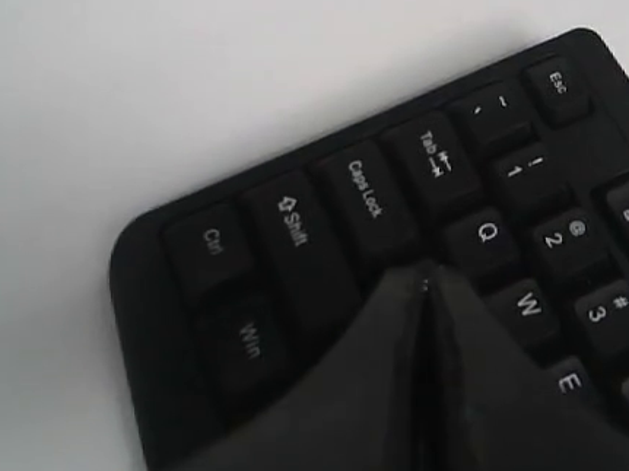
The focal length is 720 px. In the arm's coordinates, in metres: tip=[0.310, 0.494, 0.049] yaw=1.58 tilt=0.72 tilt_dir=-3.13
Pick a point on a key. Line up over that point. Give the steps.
Key: pixel (206, 244)
Going straight down, the gripper lands at: (415, 381)
Error right in the image: about -0.050 m
Error up in the image: about 0.028 m
Image right, in the arm's axes = (cos(yaw), sin(yaw)) = (cos(1.58), sin(1.58)) = (-0.009, 1.000)
Image up, in the arm's axes = (-sin(yaw), cos(yaw)) = (-1.000, -0.009)
Move = error right * image right + error up * image up = -0.050 * (-0.009, 1.000) + 0.028 * (-1.000, -0.009) = (-0.028, -0.050) m
New position = tip + move = (0.310, 0.494) + (-0.028, -0.050) = (0.282, 0.444) m
Length of the move = sqrt((-0.028)^2 + (-0.050)^2) = 0.057 m
Lined up before moving (within 0.02 m)? 0.057 >= 0.02, so no
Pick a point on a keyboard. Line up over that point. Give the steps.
Keyboard: pixel (530, 174)
Going straight down, the gripper lands at: (415, 381)
Error right in the image: about 0.027 m
Error up in the image: about 0.048 m
Image right, in the arm's axes = (cos(yaw), sin(yaw)) = (cos(1.58), sin(1.58)) = (-0.009, 1.000)
Image up, in the arm's axes = (-sin(yaw), cos(yaw)) = (-1.000, -0.009)
Move = error right * image right + error up * image up = 0.027 * (-0.009, 1.000) + 0.048 * (-1.000, -0.009) = (-0.048, 0.027) m
New position = tip + move = (0.310, 0.494) + (-0.048, 0.027) = (0.262, 0.521) m
Length of the move = sqrt((-0.048)^2 + 0.027^2) = 0.055 m
Lined up before moving (within 0.02 m)? 0.055 >= 0.02, so no
